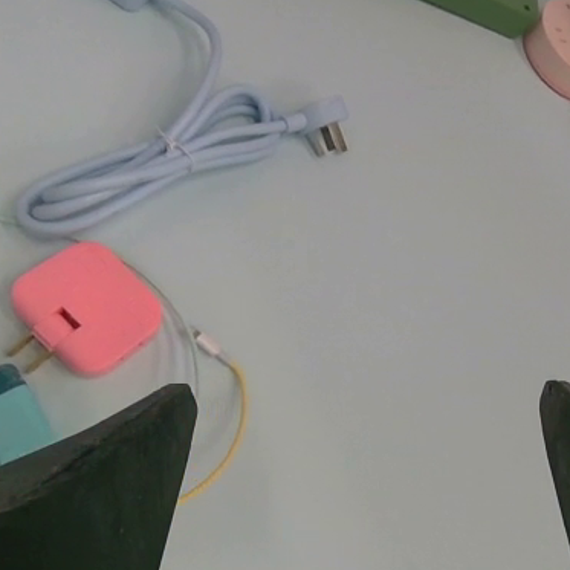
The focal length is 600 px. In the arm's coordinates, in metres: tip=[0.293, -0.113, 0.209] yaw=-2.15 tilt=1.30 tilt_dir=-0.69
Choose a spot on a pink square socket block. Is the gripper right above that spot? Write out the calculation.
Pink square socket block: at (84, 306)
Going straight down, the gripper lands at: (239, 486)
Error right in the image: about -0.088 m
Error up in the image: about 0.085 m
Image right, in the arm's axes = (cos(yaw), sin(yaw)) = (cos(-2.15), sin(-2.15)) = (-0.547, -0.837)
Image up, in the arm's axes = (-sin(yaw), cos(yaw)) = (0.837, -0.547)
Move = error right * image right + error up * image up = -0.088 * (-0.547, -0.837) + 0.085 * (0.837, -0.547) = (0.119, 0.027) m
Target = tip + move = (0.293, -0.113) + (0.119, 0.027) = (0.412, -0.086) m
Length of the move = sqrt(0.119^2 + 0.027^2) = 0.122 m
Lined up (within 0.02 m)? 0.122 >= 0.02, so no
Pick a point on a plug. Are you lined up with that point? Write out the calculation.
Plug: at (326, 115)
Going straight down, the gripper lands at: (239, 486)
Error right in the image: about 0.034 m
Error up in the image: about 0.236 m
Image right, in the arm's axes = (cos(yaw), sin(yaw)) = (cos(-2.15), sin(-2.15)) = (-0.547, -0.837)
Image up, in the arm's axes = (-sin(yaw), cos(yaw)) = (0.837, -0.547)
Move = error right * image right + error up * image up = 0.034 * (-0.547, -0.837) + 0.236 * (0.837, -0.547) = (0.179, -0.158) m
Target = tip + move = (0.293, -0.113) + (0.179, -0.158) = (0.472, -0.271) m
Length of the move = sqrt(0.179^2 + (-0.158)^2) = 0.239 m
Lined up (within 0.02 m)? 0.239 >= 0.02, so no
